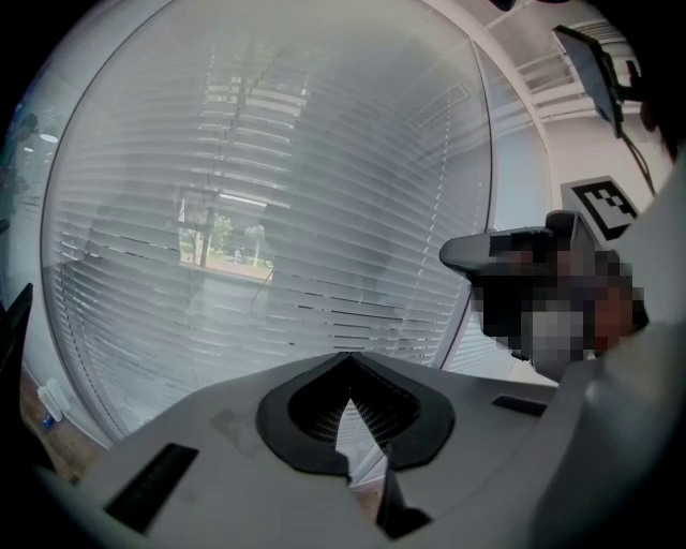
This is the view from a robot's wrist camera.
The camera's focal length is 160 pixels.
Query: hey which is further back, the point at (377,250) or the point at (228,224)
Result: The more distant is the point at (377,250).
Query: How much distance separates the camera from the blind seen at (268,214)? (Unit: centimetres)
Result: The camera is 19.5 centimetres from the blind seen at (268,214).
Query: Which one is farther, camera-wise: the point at (369,312) or the point at (233,296)?
Result: I think the point at (369,312).
